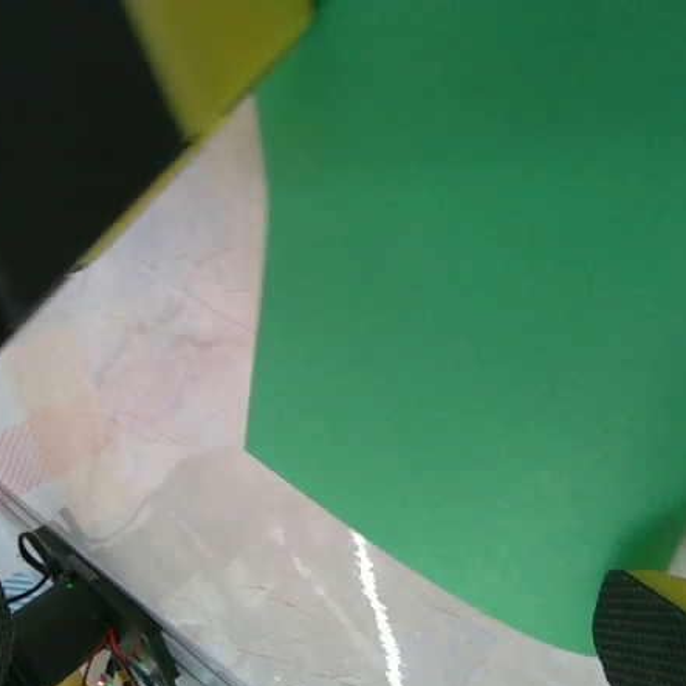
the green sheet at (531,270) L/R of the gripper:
right
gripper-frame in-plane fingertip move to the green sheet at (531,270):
right: 3.7 centimetres / up: 4.4 centimetres
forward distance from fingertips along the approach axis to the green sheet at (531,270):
2.8 centimetres
